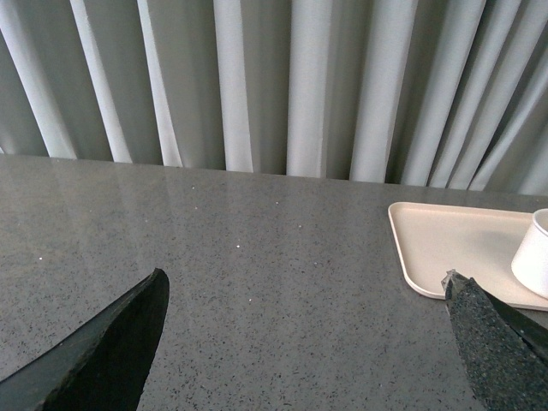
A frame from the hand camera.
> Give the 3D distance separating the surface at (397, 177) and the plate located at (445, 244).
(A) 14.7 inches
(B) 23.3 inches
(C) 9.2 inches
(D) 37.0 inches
(C) 9.2 inches
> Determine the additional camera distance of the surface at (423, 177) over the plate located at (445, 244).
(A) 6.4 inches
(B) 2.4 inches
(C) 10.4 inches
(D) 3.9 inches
(A) 6.4 inches
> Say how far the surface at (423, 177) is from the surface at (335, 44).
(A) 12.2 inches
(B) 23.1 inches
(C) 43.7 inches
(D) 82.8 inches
(A) 12.2 inches
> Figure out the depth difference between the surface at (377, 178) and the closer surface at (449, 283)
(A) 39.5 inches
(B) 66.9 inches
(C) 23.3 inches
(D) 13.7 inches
(C) 23.3 inches
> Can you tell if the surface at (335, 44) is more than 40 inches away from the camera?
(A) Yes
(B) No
(B) No
